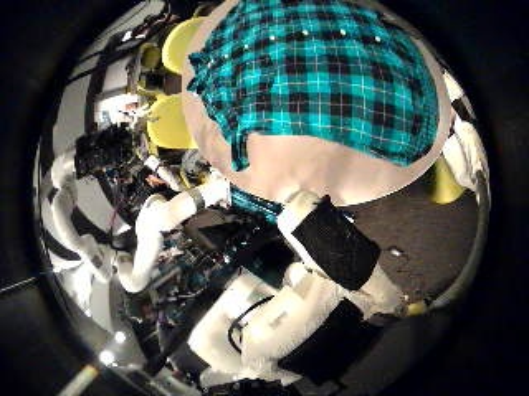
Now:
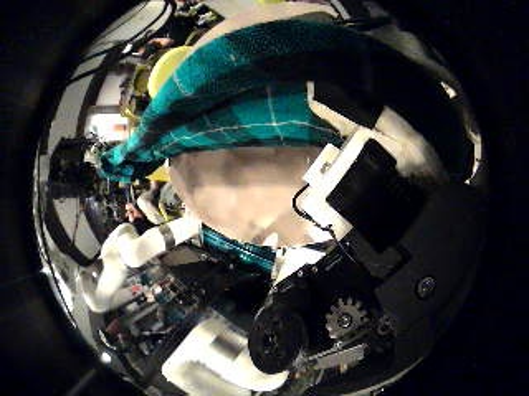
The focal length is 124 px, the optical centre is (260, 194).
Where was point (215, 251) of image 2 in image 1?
[242, 213]
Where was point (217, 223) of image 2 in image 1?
[246, 183]
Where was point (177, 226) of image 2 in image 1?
[207, 189]
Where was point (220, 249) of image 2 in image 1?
[247, 211]
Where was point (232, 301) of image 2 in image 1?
[259, 259]
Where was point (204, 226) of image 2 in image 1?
[231, 189]
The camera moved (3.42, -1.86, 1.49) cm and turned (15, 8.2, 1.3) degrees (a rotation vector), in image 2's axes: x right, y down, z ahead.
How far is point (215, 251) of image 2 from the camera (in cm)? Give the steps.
In image 1: (242, 213)
Lens distortion: too large to triangulate
Depth by eye ≈ 48.1 cm
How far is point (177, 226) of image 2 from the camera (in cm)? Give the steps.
In image 1: (207, 189)
Lens distortion: too large to triangulate
Depth by eye ≈ 42.0 cm
